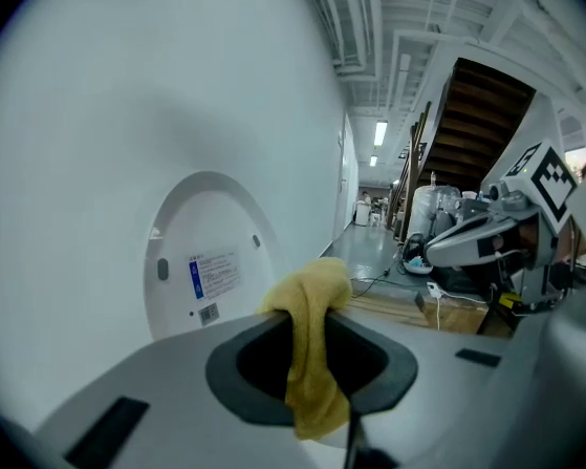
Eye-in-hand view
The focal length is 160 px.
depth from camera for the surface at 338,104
143.4 cm
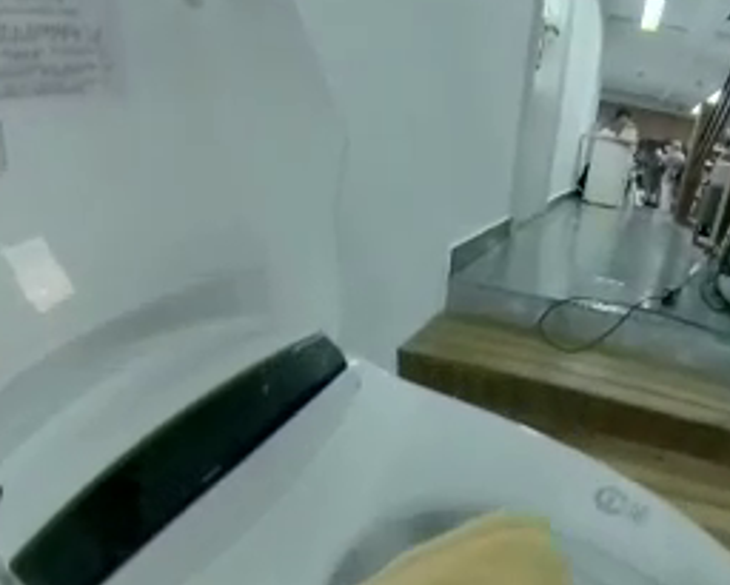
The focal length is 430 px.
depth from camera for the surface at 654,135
422.5 cm
